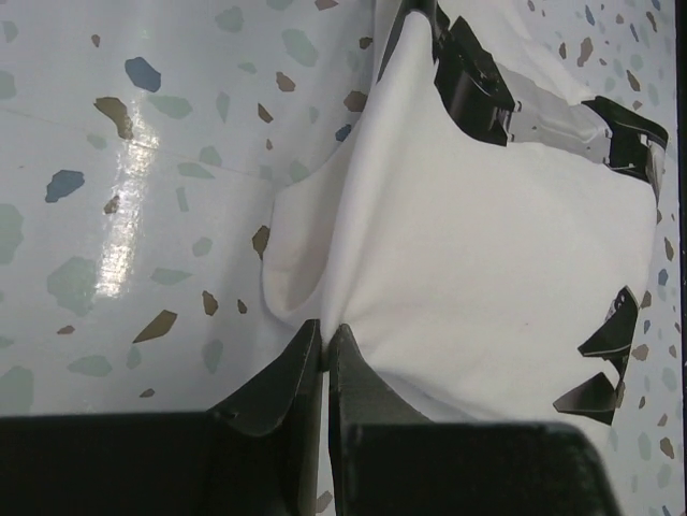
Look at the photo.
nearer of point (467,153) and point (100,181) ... Point (100,181)
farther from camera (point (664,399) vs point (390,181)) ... Point (664,399)
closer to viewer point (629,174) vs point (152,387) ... Point (152,387)
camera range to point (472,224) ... 219 mm
